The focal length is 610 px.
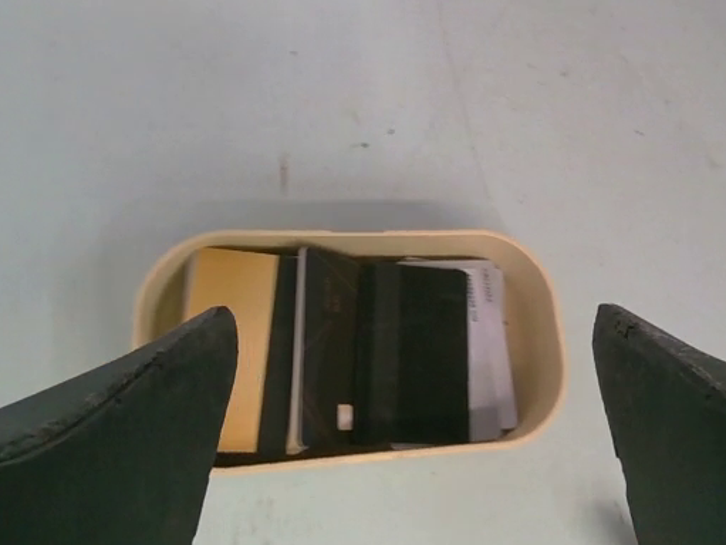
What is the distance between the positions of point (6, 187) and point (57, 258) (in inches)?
1.77

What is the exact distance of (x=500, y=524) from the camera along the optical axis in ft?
0.974

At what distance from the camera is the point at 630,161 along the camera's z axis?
37.5cm

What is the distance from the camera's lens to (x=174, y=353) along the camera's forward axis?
11.6cm

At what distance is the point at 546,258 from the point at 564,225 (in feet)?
0.085

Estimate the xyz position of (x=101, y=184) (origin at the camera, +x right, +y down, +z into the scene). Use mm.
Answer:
(-131, -45, 319)

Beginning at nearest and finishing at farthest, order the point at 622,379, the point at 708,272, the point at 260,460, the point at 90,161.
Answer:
the point at 622,379 < the point at 260,460 < the point at 90,161 < the point at 708,272

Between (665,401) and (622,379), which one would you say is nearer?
(665,401)

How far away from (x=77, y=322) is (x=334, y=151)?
15.5 cm

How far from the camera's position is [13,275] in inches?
11.80

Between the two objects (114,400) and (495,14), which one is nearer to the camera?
(114,400)

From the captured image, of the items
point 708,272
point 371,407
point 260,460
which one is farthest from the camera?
point 708,272

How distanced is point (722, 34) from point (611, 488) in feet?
1.122

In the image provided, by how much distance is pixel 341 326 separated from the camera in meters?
0.287

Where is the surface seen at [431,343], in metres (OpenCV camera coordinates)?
(0.034, 0.034, 0.296)

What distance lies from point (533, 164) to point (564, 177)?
0.070 ft

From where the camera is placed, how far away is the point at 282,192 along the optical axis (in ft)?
1.091

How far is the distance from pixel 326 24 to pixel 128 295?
19.6 centimetres

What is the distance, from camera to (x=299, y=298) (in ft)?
0.895

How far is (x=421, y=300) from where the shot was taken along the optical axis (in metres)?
0.302

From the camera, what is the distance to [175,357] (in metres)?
0.116

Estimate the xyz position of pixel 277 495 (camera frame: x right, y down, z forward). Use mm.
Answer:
(-38, 101, 287)

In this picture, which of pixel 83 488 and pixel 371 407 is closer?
pixel 83 488
